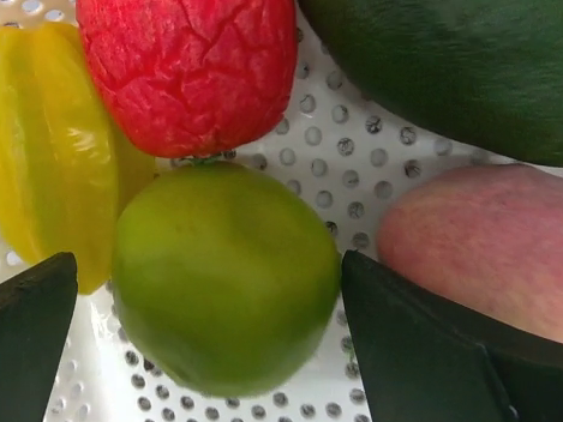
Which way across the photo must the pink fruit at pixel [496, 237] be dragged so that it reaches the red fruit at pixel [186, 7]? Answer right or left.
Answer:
left
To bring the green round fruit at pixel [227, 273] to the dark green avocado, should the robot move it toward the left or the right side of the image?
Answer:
right
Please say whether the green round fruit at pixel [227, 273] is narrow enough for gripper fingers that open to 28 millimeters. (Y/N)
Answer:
N
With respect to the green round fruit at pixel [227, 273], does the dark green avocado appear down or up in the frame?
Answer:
up
